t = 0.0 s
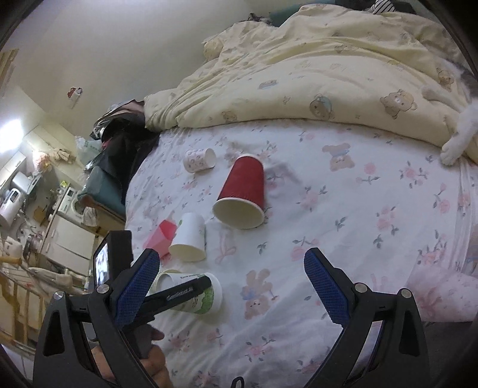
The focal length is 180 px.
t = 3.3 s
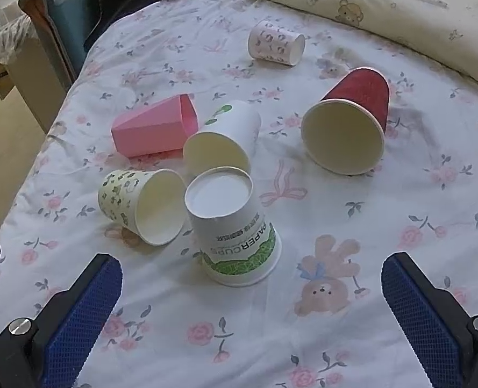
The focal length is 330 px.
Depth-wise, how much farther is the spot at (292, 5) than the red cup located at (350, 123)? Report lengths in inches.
The spot at (292, 5) sits 12.1 inches further back.

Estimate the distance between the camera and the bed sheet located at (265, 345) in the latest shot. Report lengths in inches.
9.0 inches from the camera.

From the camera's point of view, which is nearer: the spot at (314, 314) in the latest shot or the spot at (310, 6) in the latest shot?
The spot at (314, 314) in the latest shot, it seems.

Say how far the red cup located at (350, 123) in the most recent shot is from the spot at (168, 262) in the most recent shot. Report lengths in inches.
That's roughly 8.4 inches.

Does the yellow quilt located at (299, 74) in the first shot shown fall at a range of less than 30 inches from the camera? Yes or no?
yes

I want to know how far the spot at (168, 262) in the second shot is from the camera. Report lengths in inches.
The camera is 11.7 inches from the spot at (168, 262) in the second shot.

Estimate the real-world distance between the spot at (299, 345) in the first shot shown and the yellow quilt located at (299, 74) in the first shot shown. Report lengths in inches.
Best guess: 20.8 inches.

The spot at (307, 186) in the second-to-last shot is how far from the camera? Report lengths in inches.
Close to 11.4 inches.

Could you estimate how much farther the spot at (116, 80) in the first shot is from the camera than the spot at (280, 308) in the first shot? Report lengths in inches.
The spot at (116, 80) in the first shot is 36.9 inches farther back.

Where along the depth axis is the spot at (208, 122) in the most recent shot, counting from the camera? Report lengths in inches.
Approximately 12.9 inches.

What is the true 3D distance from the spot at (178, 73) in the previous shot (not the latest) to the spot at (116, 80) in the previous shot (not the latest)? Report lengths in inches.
I get 22.8 inches.

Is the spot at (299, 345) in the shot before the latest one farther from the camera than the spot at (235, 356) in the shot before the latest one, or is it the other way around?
Farther: the spot at (235, 356) in the shot before the latest one

